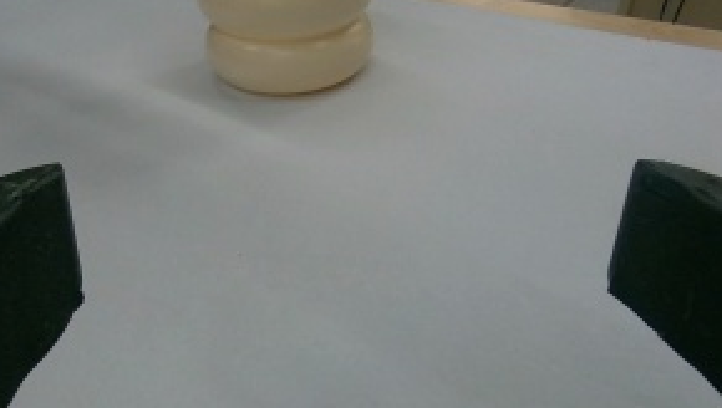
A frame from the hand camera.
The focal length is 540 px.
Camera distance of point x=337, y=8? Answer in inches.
About 11.2 in.
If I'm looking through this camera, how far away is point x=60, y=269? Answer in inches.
About 3.1 in.
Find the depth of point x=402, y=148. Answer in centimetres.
About 26.4 cm.
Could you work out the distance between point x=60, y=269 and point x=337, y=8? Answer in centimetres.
About 23.8 cm.
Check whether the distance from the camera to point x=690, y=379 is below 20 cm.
Yes.
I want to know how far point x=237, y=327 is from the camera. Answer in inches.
About 7.0 in.
